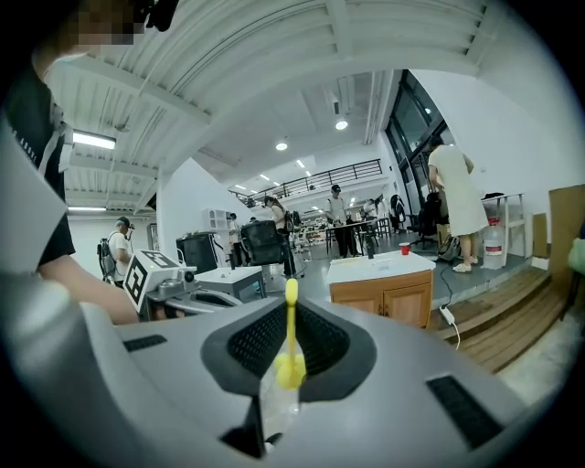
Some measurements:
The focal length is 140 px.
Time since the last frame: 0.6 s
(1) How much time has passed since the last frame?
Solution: 0.6 s have passed since the last frame.
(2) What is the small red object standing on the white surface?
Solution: A red cup
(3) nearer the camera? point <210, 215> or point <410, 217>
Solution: Point <410, 217>.
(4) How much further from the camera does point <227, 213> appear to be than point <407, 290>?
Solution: 392 centimeters.
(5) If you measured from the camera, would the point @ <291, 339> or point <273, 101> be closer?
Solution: The point @ <291, 339>.
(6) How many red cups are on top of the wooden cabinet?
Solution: There is one red cup on top of the cabinet.
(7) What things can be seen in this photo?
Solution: There are several people, office chairs, tables, a wooden cabinet with a white top, a red cup, a power strip, a railing and a gripper holding something yellow.
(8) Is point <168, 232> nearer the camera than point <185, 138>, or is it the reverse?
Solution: Point <185, 138>.
